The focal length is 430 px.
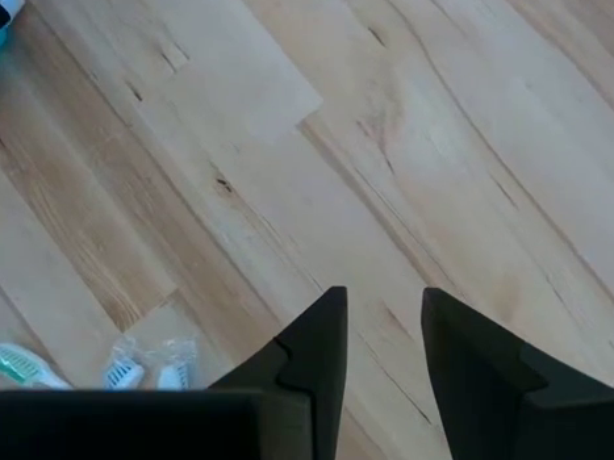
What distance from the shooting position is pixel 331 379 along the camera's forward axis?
0.074 meters

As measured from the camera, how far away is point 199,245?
25.0 centimetres

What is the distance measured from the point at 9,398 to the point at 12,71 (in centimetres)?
30.2

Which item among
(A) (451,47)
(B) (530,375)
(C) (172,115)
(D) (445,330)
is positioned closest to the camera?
(B) (530,375)

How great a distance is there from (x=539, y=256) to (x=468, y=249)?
0.122 ft

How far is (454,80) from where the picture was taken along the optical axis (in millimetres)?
225

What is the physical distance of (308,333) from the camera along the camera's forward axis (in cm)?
7.8

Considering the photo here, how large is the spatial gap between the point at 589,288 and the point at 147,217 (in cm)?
24.7

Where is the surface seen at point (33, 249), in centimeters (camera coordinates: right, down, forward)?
(-16.3, 1.1, 26.9)

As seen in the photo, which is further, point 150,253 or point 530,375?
point 150,253

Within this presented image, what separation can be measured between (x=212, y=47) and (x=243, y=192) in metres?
0.086

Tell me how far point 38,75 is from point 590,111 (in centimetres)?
31.8

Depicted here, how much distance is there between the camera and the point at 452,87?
226mm

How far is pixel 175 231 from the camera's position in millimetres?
253

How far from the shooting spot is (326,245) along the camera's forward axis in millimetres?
237

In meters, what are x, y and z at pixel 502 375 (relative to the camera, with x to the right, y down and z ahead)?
(0.029, 0.022, 0.061)

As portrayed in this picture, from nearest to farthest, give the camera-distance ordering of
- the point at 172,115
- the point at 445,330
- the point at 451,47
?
1. the point at 445,330
2. the point at 451,47
3. the point at 172,115

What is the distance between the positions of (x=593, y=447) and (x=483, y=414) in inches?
1.07

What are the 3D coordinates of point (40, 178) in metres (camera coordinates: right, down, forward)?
(-0.159, -0.031, 0.269)

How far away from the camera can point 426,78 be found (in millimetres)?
228

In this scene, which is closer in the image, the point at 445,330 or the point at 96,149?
the point at 445,330

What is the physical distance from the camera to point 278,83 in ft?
0.798
